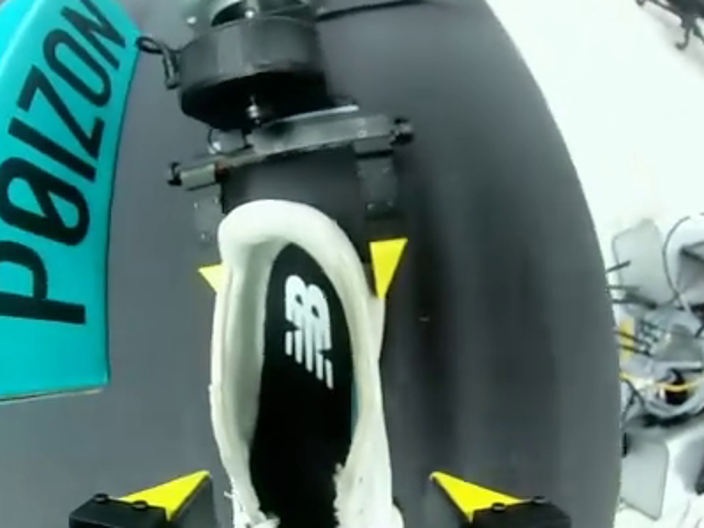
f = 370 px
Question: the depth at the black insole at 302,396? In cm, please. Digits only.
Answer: 19.5

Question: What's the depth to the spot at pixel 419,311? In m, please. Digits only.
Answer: 0.243

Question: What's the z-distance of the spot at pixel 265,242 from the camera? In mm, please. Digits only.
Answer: 169

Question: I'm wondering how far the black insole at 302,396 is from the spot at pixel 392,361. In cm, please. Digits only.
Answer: 6.9

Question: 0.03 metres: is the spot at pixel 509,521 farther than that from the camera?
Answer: yes

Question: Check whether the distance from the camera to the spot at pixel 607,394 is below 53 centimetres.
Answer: yes

